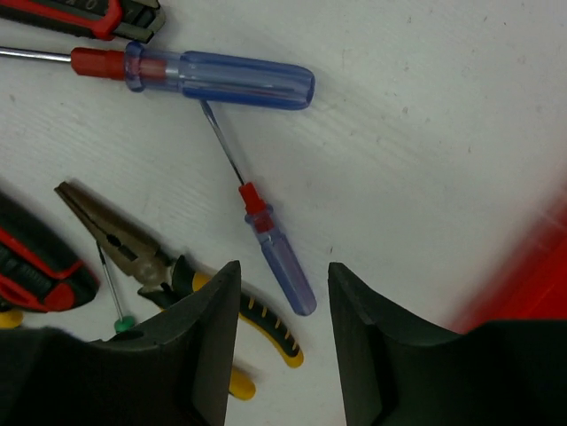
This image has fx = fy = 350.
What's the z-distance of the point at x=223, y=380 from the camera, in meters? 0.106 m
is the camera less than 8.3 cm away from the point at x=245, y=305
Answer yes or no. no
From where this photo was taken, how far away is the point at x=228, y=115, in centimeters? 17.0 cm
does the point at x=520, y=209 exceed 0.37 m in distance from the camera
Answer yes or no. no
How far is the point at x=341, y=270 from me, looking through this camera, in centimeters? 12.9 cm
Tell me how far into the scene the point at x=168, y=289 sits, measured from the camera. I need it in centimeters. 18.7 cm
